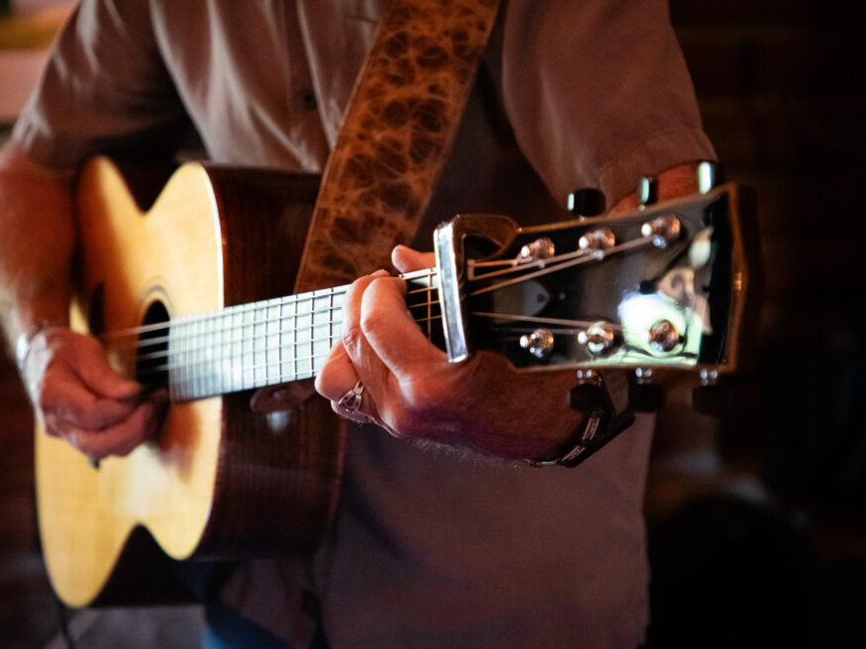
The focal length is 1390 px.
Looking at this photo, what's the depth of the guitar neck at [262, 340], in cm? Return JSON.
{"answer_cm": 80.3}
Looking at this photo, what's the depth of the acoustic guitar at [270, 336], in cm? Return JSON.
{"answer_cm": 79.6}
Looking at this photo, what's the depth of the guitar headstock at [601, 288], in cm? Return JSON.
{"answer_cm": 65.2}
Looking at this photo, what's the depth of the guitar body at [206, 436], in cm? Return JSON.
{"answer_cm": 86.4}
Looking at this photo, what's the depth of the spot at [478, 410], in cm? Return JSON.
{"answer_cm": 69.9}
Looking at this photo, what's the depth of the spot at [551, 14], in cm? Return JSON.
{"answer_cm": 77.2}
